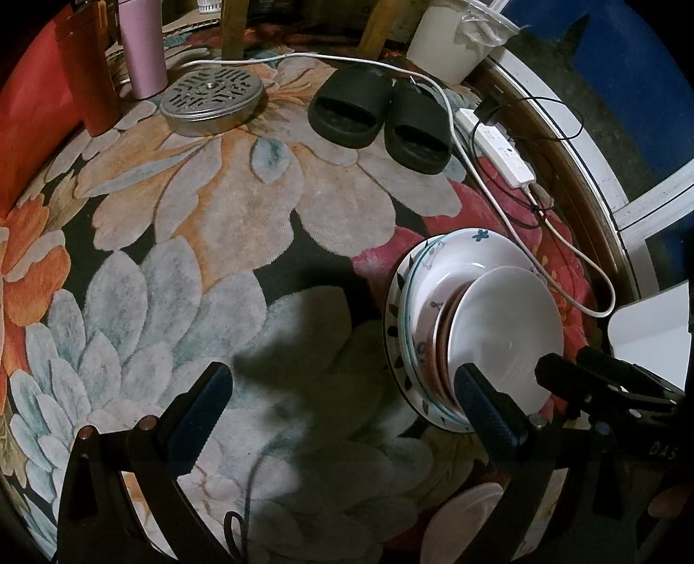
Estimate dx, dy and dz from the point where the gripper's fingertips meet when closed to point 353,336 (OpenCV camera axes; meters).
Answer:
(0.007, 0.007, 0.102)

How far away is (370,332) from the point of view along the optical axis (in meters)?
0.237

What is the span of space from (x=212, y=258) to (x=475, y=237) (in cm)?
24.6

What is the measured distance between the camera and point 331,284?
24.1 cm

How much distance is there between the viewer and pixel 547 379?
10.4 cm

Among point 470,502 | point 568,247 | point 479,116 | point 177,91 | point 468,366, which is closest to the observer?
point 468,366

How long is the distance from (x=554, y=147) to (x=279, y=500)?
756 mm

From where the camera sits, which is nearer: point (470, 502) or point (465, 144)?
point (470, 502)

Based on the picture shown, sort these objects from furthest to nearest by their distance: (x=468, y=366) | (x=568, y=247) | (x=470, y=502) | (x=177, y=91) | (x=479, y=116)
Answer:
(x=479, y=116), (x=568, y=247), (x=177, y=91), (x=470, y=502), (x=468, y=366)

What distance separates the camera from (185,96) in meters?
0.223

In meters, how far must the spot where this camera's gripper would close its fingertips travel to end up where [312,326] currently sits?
0.099

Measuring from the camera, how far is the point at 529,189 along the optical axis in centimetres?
40.3

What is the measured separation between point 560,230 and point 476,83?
1.481 ft

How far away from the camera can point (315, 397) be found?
207 millimetres

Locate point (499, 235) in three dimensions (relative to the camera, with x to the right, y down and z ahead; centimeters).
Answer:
(15.4, -5.3, 23.1)

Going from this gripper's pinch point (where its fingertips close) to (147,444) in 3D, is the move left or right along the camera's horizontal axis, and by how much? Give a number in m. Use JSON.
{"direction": "left", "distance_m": 0.060}

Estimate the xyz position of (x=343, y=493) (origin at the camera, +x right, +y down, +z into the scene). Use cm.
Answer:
(-0.2, 17.9, 18.4)

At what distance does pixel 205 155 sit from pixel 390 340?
0.275 m

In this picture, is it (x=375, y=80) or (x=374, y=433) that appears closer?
(x=374, y=433)

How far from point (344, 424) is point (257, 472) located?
3.41 inches

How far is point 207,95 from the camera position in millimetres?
231

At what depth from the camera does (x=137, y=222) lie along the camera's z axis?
20.5cm

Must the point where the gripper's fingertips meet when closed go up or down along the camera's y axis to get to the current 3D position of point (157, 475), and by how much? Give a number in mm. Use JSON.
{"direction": "down", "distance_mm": 17}

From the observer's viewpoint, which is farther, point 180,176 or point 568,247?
point 568,247

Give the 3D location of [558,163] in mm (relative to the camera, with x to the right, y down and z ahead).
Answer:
(474, -279, 403)

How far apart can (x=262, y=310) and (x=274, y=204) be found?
10.7 centimetres

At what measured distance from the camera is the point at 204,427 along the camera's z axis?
3.14 inches
